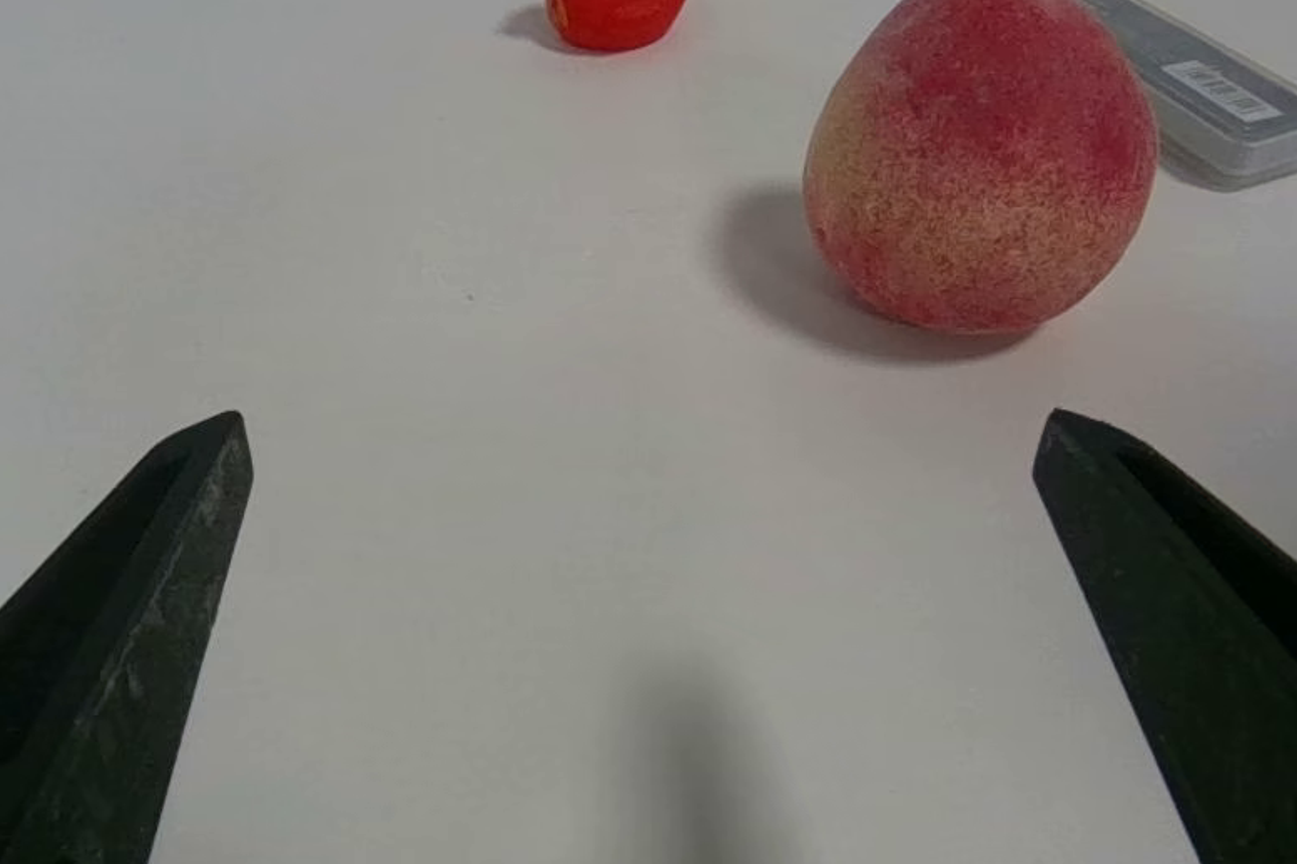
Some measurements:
**Question:** If the image were cropped to keep only x < width / 2, would the peach be cut out? Format: JSON
**Answer:** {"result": "yes"}

**Question:** Suppose two copies of the peach slid sideways at the same speed in opposite directions. Which way, right or left, is the one that exits the photo last going? Format: JSON
**Answer:** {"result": "left"}

